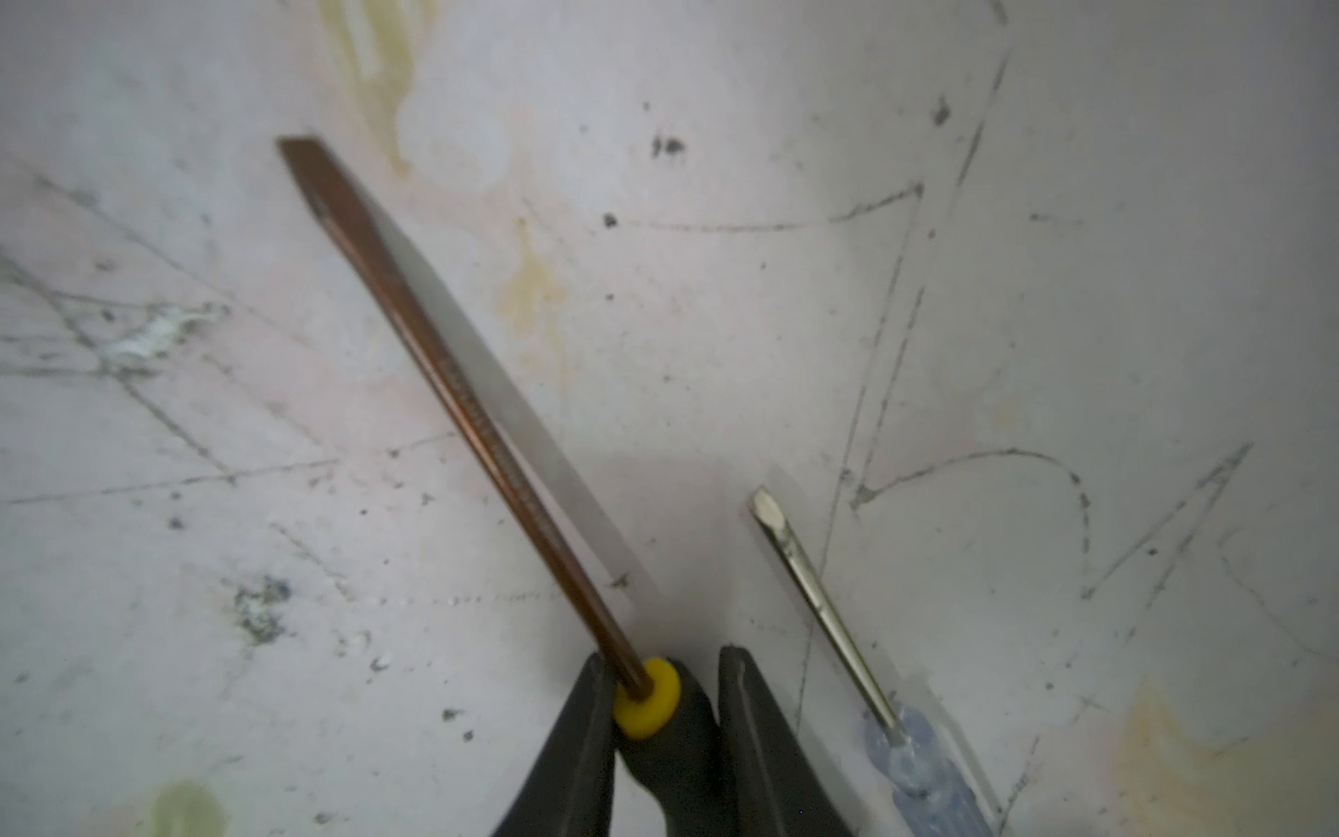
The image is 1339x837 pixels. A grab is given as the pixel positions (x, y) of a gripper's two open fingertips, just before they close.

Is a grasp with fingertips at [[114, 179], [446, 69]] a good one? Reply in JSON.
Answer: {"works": false, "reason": "slips"}

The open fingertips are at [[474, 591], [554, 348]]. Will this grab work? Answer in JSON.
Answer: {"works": false, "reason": "slips"}

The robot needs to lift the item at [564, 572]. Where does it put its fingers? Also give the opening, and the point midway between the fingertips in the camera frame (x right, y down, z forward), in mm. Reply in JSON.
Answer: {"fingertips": [[397, 543], [626, 412]], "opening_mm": 46, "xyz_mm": [-27, 11, 84]}

